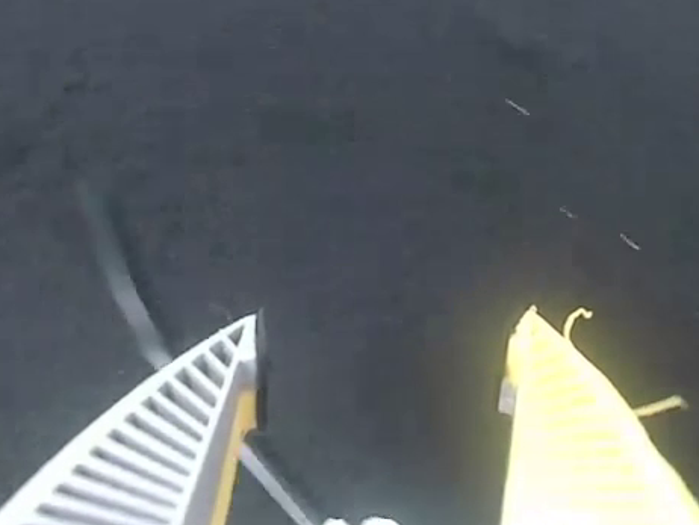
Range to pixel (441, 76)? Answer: About 10.5 inches
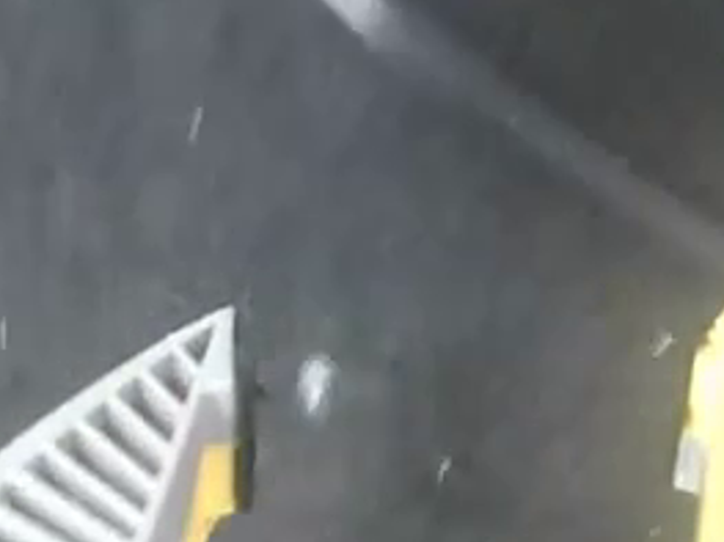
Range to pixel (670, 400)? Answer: About 6.9 inches
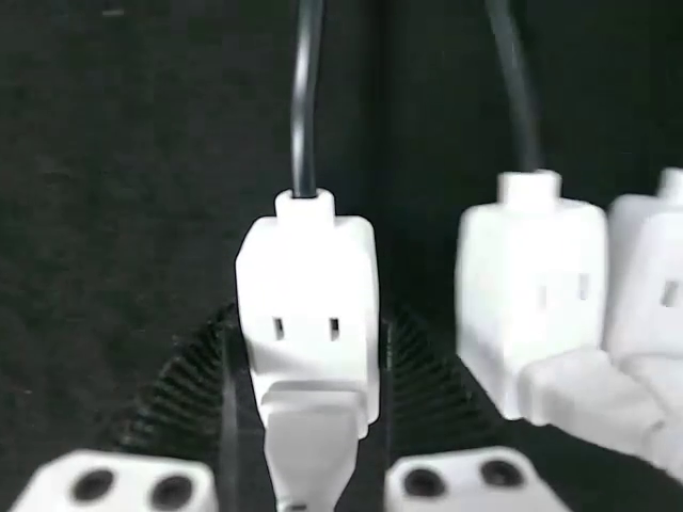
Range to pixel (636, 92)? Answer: About 4.4 inches
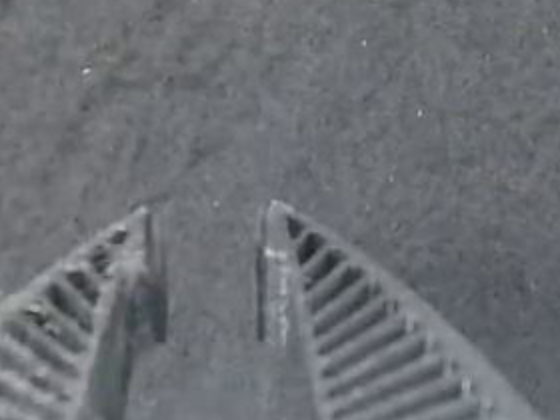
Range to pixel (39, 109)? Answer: About 7.3 inches
